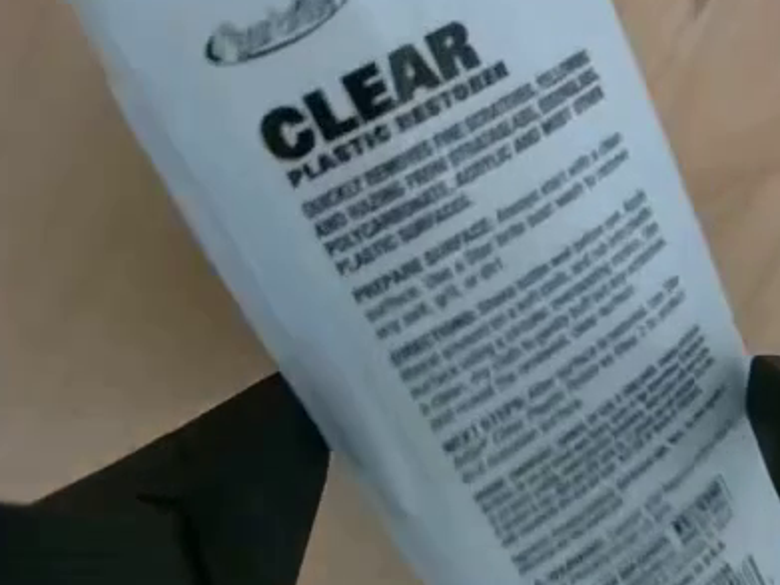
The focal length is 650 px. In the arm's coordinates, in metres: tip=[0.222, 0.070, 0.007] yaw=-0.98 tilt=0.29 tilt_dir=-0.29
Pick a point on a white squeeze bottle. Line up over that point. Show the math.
White squeeze bottle: at (469, 288)
Spot straight below the gripper: (551, 383)
Offset right in the picture: about -0.018 m
Offset up in the picture: about 0.022 m
Picture right, in the arm's axes = (cos(yaw), sin(yaw)) = (cos(-0.98), sin(-0.98)) = (0.557, -0.830)
Picture up, in the arm's axes = (-sin(yaw), cos(yaw)) = (0.830, 0.557)
Move = offset right * picture right + offset up * picture up = -0.018 * (0.557, -0.830) + 0.022 * (0.830, 0.557) = (0.008, 0.027) m
Goal = tip + move = (0.222, 0.070) + (0.008, 0.027) = (0.230, 0.097) m
Distance to move = sqrt(0.008^2 + 0.027^2) = 0.028 m
Lined up before the move (within 0.02 m)? 0.028 >= 0.02, so no
